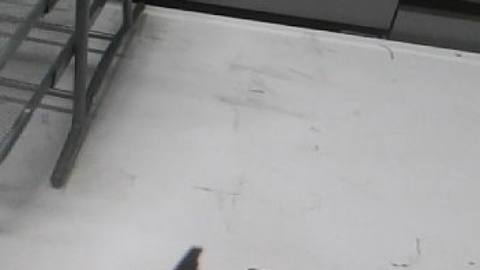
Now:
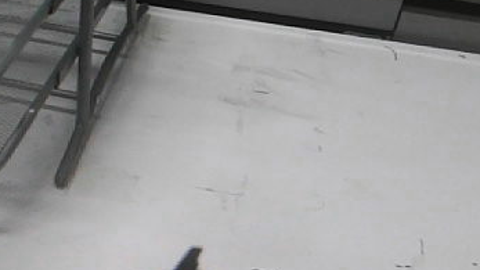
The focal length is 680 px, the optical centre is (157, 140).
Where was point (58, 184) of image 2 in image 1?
[55, 184]
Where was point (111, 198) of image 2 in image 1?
[108, 198]
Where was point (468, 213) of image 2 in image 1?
[464, 212]
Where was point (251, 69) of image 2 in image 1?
[247, 69]
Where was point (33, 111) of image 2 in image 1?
[29, 111]
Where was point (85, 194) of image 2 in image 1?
[81, 194]
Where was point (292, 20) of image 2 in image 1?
[289, 19]
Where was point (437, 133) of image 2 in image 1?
[434, 132]
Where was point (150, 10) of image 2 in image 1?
[146, 9]
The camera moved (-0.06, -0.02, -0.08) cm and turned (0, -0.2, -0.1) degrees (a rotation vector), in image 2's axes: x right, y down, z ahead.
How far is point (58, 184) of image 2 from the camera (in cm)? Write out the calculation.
In image 1: (55, 184)
Lens distortion: small
Corrected for the turn = (55, 184) rotated by (0, 0.2, 0.1) degrees = (57, 184)
Disparity in x = 57 - 58 = -1 px, too small to triangulate
Depth ≈ 49.3 cm
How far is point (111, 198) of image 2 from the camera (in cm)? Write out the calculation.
In image 1: (108, 198)
Lens distortion: small
Corrected for the turn = (108, 198) rotated by (0, 0.2, 0.1) degrees = (110, 198)
Disparity in x = 110 - 111 = -1 px, too small to triangulate
Depth ≈ 48.8 cm
